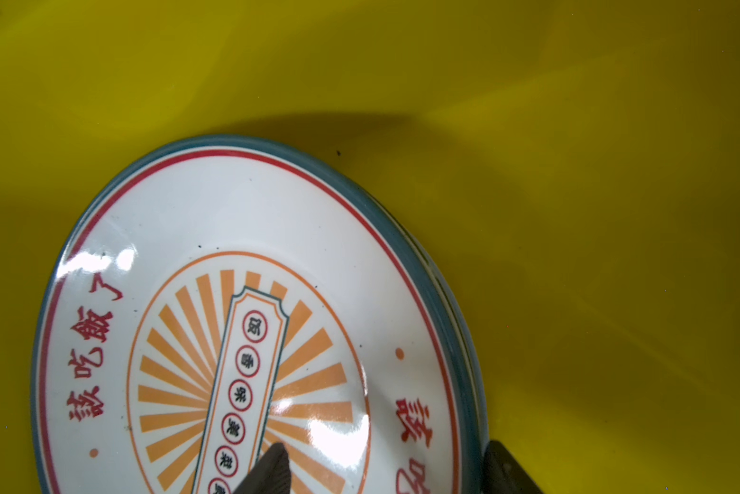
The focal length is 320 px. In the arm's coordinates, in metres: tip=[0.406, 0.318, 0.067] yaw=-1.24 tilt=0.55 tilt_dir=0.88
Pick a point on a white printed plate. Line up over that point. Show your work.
White printed plate: pixel (223, 222)
Spot straight below the gripper: (390, 442)
Offset right in the picture ≈ -0.070 m
Offset up in the picture ≈ 0.071 m
Picture right, in the arm's axes = (cos(yaw), sin(yaw)) = (cos(-1.24), sin(-1.24)) = (0.325, -0.946)
Picture up, in the arm's axes = (-sin(yaw), cos(yaw)) = (0.946, 0.325)
Move = offset right * picture right + offset up * picture up = -0.070 * (0.325, -0.946) + 0.071 * (0.946, 0.325) = (0.044, 0.089) m
Target = tip + move = (0.406, 0.318) + (0.044, 0.089) = (0.450, 0.407) m
Distance to move = sqrt(0.044^2 + 0.089^2) = 0.099 m
Lined up before the move (within 0.02 m)? 0.099 >= 0.02, so no
